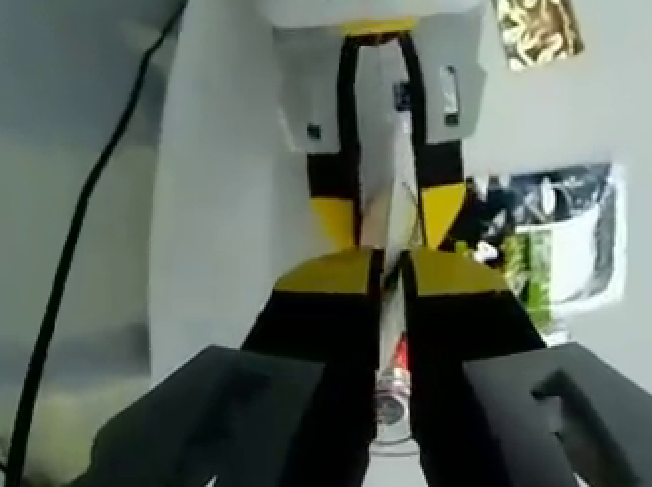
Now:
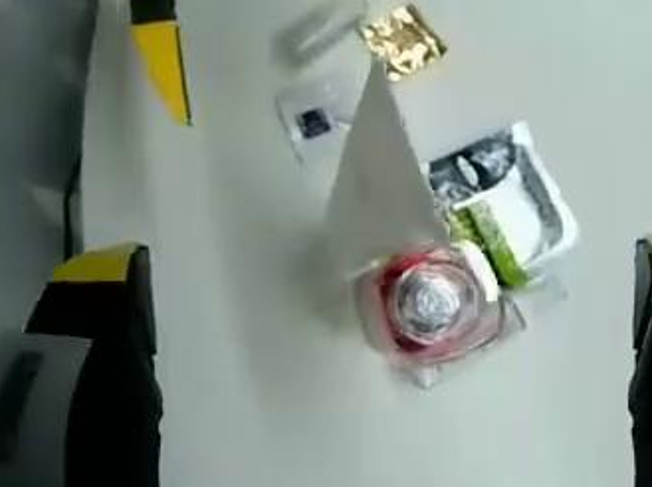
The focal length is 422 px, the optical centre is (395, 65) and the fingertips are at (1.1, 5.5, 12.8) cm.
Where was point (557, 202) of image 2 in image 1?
[619, 256]
